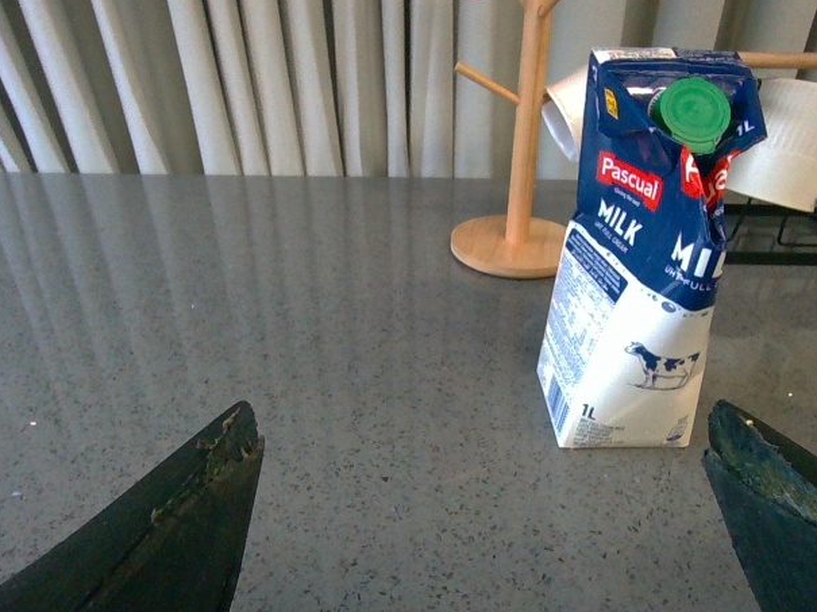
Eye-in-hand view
Gripper shoves the green screw cap at pixel column 693, row 111 sideways, camera view: which way does it go, right or left?
[A] left
[B] right
-> B
Were the green screw cap at pixel column 693, row 111 exchanged with an item placed at the very middle of the picture, in which direction, right or left, would the green screw cap at pixel column 693, row 111 be carried?
[A] left
[B] right
-> A
